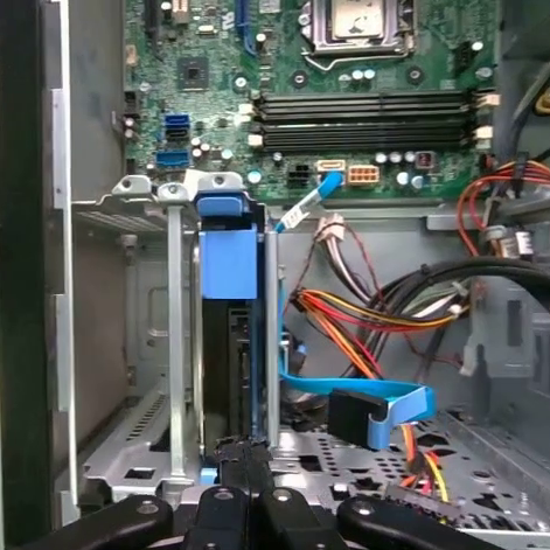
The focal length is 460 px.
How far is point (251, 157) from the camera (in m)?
0.31
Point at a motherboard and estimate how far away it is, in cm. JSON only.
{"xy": [280, 92], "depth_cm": 30.9}
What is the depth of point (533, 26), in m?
0.27
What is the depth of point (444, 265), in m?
0.26
